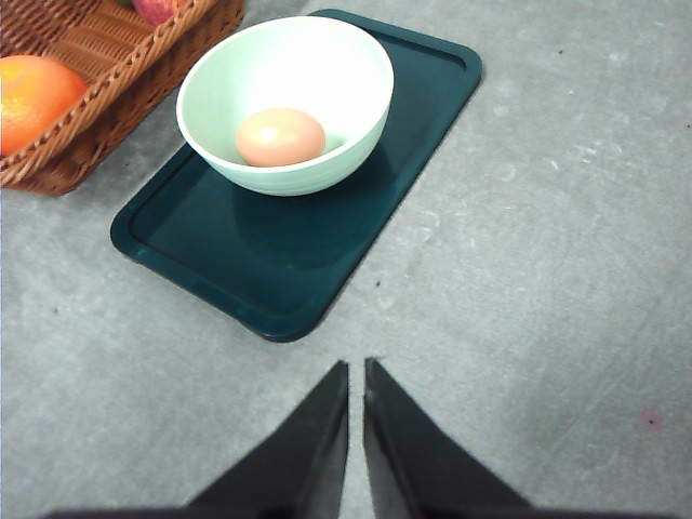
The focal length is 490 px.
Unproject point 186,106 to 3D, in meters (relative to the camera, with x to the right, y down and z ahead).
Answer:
(-0.104, -0.094, 0.303)

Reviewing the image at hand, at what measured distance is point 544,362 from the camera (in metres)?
0.264

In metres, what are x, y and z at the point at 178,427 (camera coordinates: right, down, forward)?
(-0.096, 0.092, 0.266)

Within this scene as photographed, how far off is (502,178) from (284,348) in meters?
0.179

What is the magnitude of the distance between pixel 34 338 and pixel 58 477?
8.8 cm

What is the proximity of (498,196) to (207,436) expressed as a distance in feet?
0.744

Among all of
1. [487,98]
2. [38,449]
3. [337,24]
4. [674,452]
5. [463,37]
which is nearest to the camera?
[674,452]

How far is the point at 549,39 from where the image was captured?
1.269ft

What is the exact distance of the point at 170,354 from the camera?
0.944ft

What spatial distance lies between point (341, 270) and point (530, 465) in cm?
14.4

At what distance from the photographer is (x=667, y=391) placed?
25.1 cm

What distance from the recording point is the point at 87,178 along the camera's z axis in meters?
0.362

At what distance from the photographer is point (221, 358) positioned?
0.283 meters

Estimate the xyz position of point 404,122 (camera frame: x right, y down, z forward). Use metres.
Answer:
(0.036, -0.098, 0.355)

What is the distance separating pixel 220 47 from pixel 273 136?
80 mm

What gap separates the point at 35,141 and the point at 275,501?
305 millimetres

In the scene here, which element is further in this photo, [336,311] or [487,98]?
[487,98]

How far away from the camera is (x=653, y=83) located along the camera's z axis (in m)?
0.353

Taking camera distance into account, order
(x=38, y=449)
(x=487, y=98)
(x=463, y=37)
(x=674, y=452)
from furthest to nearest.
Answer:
(x=463, y=37) → (x=487, y=98) → (x=38, y=449) → (x=674, y=452)

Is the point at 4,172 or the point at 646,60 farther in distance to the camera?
the point at 646,60

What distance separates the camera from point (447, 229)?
311mm

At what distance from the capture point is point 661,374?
0.255m

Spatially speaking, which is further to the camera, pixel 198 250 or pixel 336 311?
pixel 198 250
